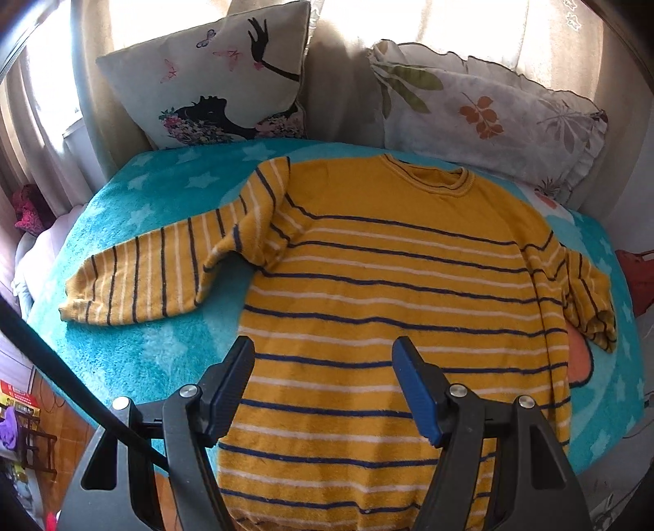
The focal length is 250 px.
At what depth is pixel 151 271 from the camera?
23.7cm

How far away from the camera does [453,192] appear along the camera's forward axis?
311 millimetres

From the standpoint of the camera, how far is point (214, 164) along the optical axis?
0.361m

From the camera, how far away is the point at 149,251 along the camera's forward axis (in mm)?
253

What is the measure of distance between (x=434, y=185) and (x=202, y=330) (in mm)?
339

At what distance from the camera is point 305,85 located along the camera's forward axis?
0.346m

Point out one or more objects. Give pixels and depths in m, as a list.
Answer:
- yellow striped sweater [393, 294]: 0.222 m
- teal star blanket [162, 350]: 0.195 m

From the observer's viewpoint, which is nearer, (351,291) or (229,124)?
(351,291)

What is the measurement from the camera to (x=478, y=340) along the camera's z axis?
7.65 inches

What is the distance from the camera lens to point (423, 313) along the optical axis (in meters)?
0.212

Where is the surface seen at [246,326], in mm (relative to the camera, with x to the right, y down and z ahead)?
(-67, 46, 204)

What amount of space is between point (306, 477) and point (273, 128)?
0.463m

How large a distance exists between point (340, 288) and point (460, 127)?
13.03 inches

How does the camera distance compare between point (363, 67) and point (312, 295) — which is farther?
point (363, 67)

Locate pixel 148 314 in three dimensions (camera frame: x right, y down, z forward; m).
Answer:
(-0.179, 0.042, 0.208)

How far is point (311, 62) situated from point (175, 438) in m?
0.470

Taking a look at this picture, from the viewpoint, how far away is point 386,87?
302 millimetres

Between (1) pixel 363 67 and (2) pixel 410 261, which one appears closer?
(2) pixel 410 261
